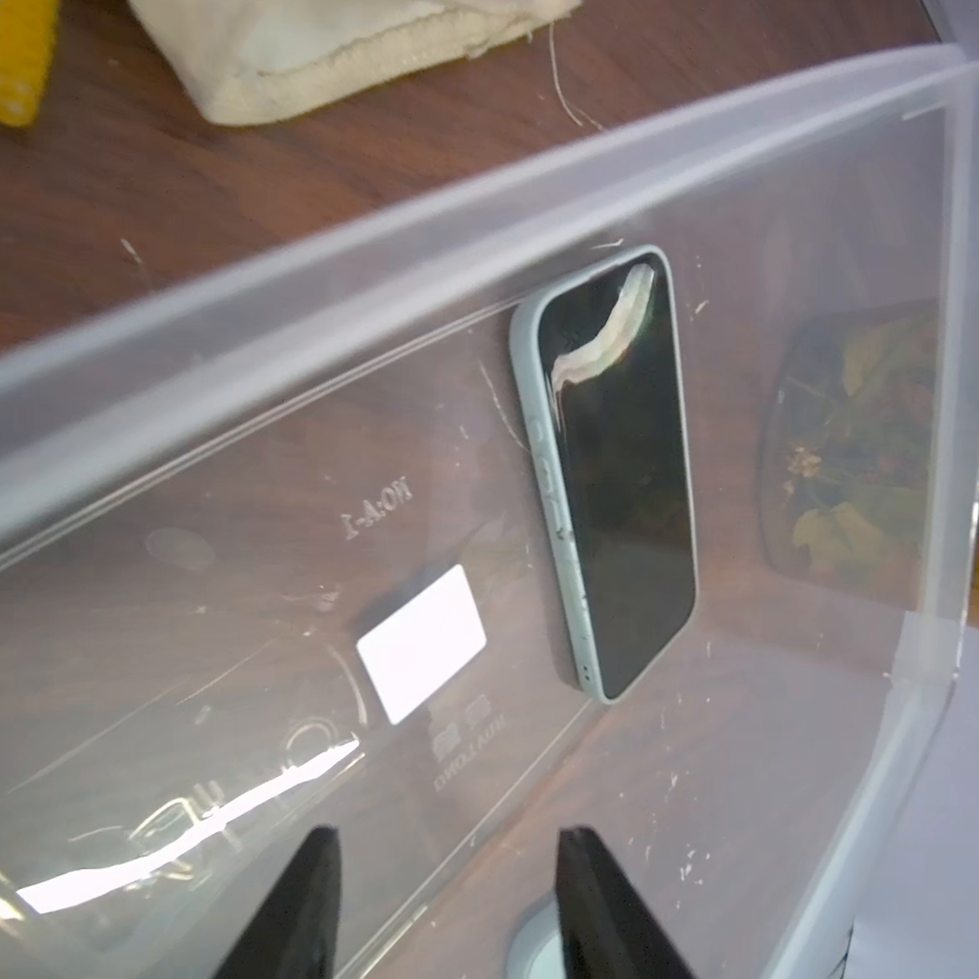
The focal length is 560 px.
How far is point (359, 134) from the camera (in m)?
0.138
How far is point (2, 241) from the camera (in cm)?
10.1
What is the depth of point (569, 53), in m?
0.175
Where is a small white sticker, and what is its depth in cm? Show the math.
Location: (422, 642)
Edge pixels: (373, 684), (476, 605)
Span in the image = √((476 − 373)² + (684 − 605)²) = 130 px
Real span ≈ 4.1 cm
Depth = focal length × real span / span in the image = 560 × 4.1 / 130 = 17.7 cm
